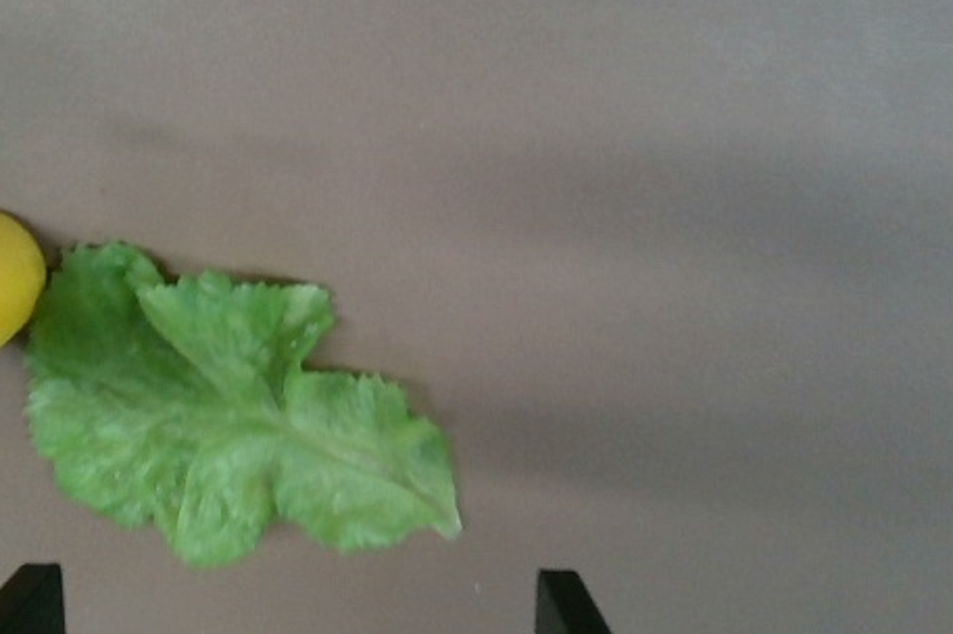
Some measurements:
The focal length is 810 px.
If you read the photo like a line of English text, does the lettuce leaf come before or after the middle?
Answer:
Before
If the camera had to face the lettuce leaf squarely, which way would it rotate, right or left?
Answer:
Left
